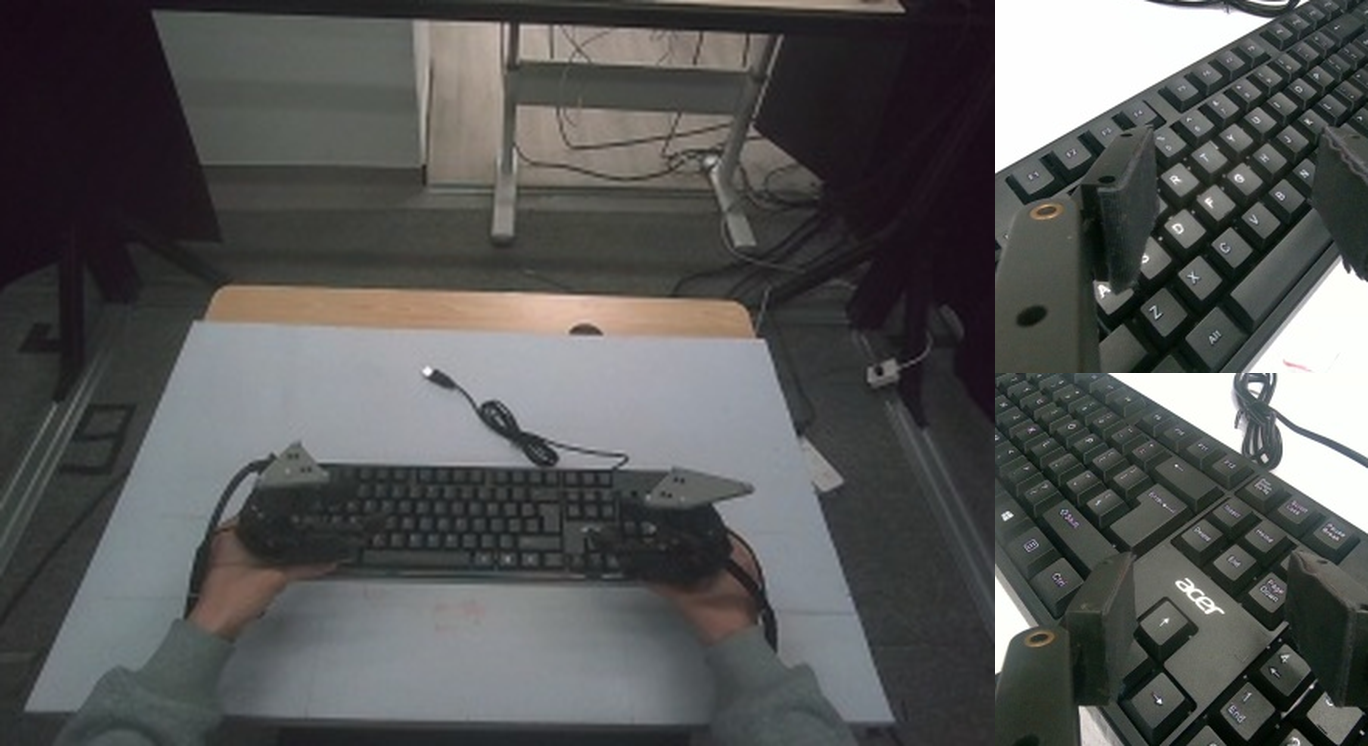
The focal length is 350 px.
which nearer the point at column 1125, row 139 or the letter keys at column 1258, row 124:
The point at column 1125, row 139.
viewer distance to the point at column 1211, row 98:
7.2 inches.
the point at column 1164, row 114 z distance from camera:
7.1 inches.
